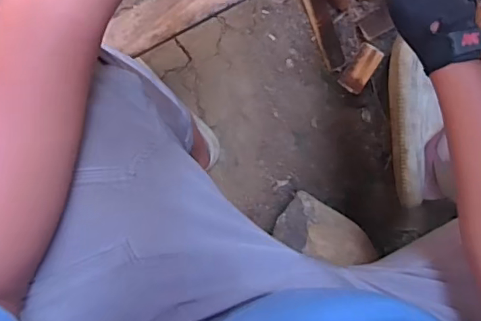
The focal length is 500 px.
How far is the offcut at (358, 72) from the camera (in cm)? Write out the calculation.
Edges: (376, 46), (345, 90)
Physical size ≈ 9.2 cm
Apparent size = √((376 − 345)² + (90 − 46)²) = 54 px
Distance = focal length × physical size / apparent size = 500 × 9.2 / 54 = 85.2 cm
